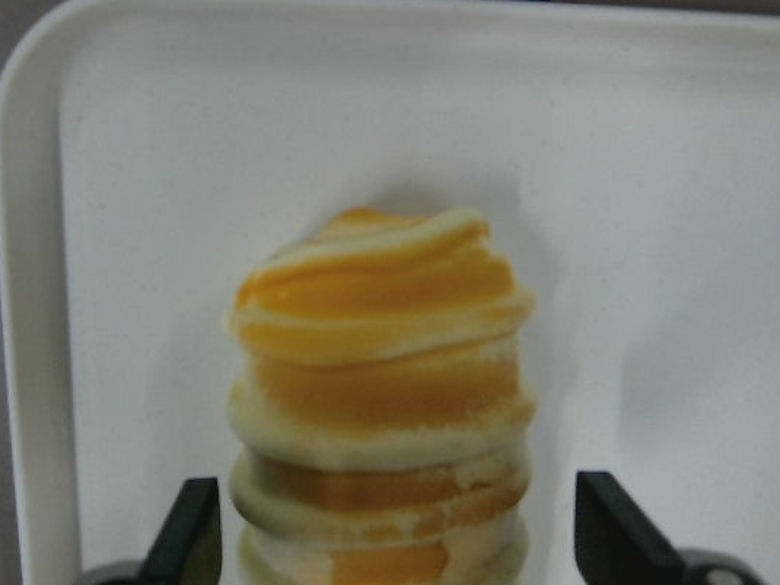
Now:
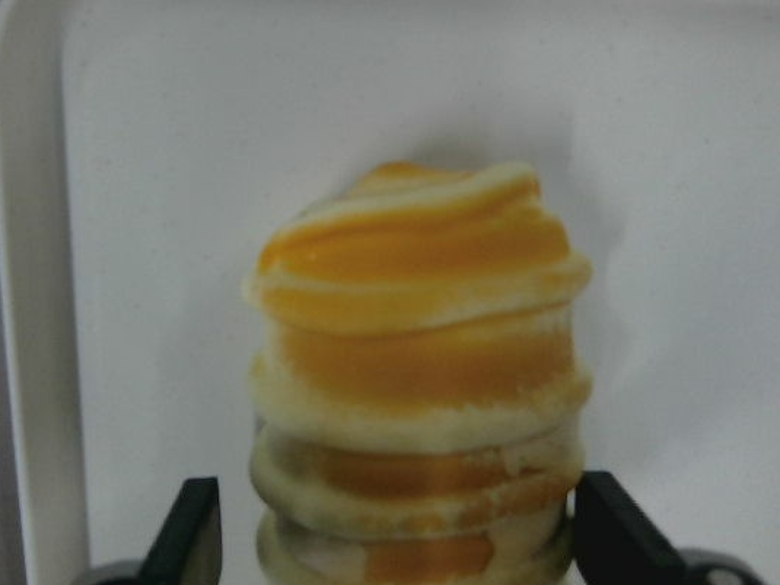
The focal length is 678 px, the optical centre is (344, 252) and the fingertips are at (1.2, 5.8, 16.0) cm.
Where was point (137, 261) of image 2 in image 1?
[127, 296]
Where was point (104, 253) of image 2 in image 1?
[96, 288]
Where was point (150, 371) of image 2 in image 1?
[139, 395]
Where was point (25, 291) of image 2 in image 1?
[25, 324]
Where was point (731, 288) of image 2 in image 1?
[666, 315]
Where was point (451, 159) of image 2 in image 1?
[411, 203]
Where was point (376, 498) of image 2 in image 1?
[341, 511]
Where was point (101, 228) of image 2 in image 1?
[94, 265]
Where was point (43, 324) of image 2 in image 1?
[40, 354]
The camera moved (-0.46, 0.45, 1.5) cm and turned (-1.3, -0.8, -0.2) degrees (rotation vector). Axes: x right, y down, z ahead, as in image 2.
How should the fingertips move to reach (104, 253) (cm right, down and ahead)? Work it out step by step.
Same point in image 1: (96, 288)
Lens distortion: small
Without the rotation = (96, 288) rotated by (1.3, 0.8, 0.2) degrees = (107, 272)
Shift in y = 272 - 253 = 19 px
Pixels from centre = 272 - 252 = 20 px
Depth = (focal length * move down - pixels from centre * move ahead) / shift = (678 * 0.45 - 20 * 1.5) / 19 = (305.1 - 30) / 19 = 275.1 / 19 = 14.5 cm
Right of the camera = (x - centre x) * depth / focal length = (104 - 344) * 14.5 / 678 = -5.1 cm
Down from the camera = (y - centre y) * depth / focal length = (253 - 252) * 14.5 / 678 = 0.0 cm
From the fingertips = (right, down, depth) - fingertips = (-5.1, 0.0, 14.5) - (1.2, 5.8, 16.0) = (-6.3, -5.8, -1.5) cm
Between the fingers? no
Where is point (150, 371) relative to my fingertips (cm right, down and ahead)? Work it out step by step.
Same point in image 1: (139, 395)
Lens distortion: small
Without the rotation = (139, 395) rotated by (1.3, 0.8, 0.2) degrees = (150, 378)
Shift in y = 378 - 371 = 7 px, too small to triangulate
Depth by eye ≈ 15.5 cm
Right of the camera = (x - centre x) * depth / focal length = (150 - 344) * 15.5 / 678 = -4.4 cm
Down from the camera = (y - centre y) * depth / focal length = (371 - 252) * 15.5 / 678 = 2.7 cm
From the fingertips = (right, down, depth) - fingertips = (-4.4, 2.7, 15.5) - (1.2, 5.8, 16.0) = (-5.6, -3.1, -0.5) cm
Between the fingers? no
